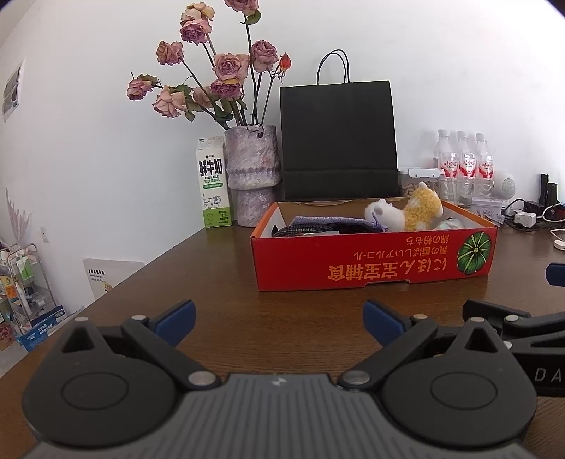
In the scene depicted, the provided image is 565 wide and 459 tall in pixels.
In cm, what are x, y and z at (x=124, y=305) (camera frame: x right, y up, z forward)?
(-21.2, -9.4, 30.6)

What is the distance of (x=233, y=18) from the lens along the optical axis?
574 millimetres

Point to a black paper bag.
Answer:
[339,141]

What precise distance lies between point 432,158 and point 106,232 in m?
1.157

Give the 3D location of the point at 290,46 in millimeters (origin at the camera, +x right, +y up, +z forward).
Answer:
(28, 516, 579)

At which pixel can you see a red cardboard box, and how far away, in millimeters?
(371, 261), 293 millimeters

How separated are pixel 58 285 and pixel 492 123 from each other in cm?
208.8

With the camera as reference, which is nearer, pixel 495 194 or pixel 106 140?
pixel 495 194

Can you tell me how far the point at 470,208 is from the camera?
0.487 metres

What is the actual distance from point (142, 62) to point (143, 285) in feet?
2.572

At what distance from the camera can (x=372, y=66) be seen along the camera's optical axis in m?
0.555

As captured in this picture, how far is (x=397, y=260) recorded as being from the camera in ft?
0.946

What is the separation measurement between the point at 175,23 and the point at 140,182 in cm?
57.1

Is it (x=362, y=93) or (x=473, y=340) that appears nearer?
(x=473, y=340)

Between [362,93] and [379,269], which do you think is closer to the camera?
[379,269]

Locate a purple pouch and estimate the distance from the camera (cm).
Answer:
(328, 222), 35.3 cm

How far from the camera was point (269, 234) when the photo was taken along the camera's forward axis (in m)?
0.375

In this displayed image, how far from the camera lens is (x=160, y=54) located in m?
0.451

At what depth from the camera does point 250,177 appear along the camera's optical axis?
1.921 feet

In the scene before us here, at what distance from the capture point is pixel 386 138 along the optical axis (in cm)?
50.4

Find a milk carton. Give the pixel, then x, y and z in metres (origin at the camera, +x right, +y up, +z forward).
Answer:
(214, 184), at (-0.165, 0.132, 0.639)
